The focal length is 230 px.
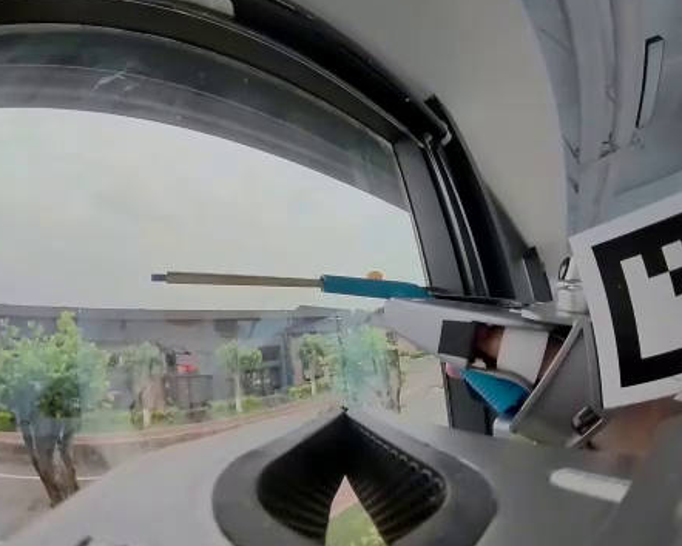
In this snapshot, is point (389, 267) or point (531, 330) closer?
point (531, 330)

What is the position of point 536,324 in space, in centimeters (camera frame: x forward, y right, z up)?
(7.9, 8.1, -2.0)

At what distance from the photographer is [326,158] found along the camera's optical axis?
1.034 ft

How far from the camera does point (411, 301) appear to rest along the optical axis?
138 millimetres

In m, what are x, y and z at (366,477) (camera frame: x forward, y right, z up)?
(0.076, 0.011, -0.085)

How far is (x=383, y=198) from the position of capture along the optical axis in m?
0.369

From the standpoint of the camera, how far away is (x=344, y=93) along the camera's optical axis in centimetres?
31.9

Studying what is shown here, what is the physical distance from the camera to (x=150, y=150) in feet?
0.584

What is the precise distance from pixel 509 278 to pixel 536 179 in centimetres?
72.9

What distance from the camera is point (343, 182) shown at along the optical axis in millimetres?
324

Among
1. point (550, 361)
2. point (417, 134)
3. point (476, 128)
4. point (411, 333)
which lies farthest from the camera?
point (476, 128)

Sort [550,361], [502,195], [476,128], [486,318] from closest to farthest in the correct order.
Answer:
[550,361] < [486,318] < [476,128] < [502,195]

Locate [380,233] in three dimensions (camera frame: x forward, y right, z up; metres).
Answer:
(0.341, 0.058, 0.059)

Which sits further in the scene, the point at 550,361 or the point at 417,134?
the point at 417,134

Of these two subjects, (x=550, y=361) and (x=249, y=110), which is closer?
(x=550, y=361)

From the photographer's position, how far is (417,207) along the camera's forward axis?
0.390 meters

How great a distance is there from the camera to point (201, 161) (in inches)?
8.22

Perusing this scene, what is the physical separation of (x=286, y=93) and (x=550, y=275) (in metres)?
2.959

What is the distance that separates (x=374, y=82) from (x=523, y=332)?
0.338 meters

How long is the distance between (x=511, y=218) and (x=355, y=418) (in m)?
1.320

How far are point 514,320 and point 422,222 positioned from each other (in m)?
0.316

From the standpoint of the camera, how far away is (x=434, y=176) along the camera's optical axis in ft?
1.227

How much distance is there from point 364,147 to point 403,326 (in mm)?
344
